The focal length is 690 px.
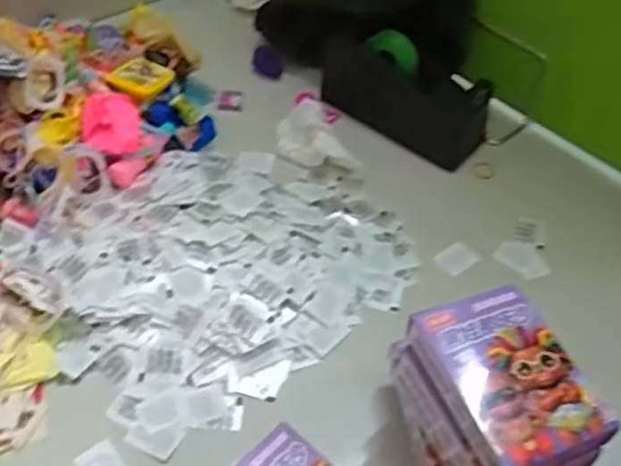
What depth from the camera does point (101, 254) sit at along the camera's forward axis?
0.486 m

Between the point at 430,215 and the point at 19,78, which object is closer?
the point at 19,78

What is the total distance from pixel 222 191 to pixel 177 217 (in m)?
0.042

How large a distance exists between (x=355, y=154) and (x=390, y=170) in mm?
34

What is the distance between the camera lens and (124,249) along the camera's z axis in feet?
1.599

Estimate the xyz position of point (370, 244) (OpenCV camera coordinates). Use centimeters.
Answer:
(4.7, 0.9, 54.0)

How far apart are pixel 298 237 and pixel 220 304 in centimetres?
8.5

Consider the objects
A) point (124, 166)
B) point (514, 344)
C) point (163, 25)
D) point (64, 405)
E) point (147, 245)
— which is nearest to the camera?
point (514, 344)

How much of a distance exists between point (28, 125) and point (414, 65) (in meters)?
0.322

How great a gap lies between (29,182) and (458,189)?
351mm

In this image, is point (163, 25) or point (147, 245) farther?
point (163, 25)

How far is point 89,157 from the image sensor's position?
0.528 meters

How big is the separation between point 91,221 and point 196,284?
0.105 meters

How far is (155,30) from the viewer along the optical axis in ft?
2.239

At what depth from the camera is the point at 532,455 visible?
12.59 inches

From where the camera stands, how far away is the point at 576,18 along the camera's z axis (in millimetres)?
735

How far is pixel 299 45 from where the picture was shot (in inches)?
26.00

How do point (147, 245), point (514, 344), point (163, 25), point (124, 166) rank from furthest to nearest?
point (163, 25)
point (124, 166)
point (147, 245)
point (514, 344)

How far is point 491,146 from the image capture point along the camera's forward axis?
2.054ft

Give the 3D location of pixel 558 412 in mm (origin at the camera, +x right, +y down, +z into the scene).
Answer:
(119, 86, 333)

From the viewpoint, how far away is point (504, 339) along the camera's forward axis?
0.358m

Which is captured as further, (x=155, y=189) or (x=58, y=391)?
(x=155, y=189)

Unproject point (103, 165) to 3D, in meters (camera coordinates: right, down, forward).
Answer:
(-0.162, -0.053, 0.534)
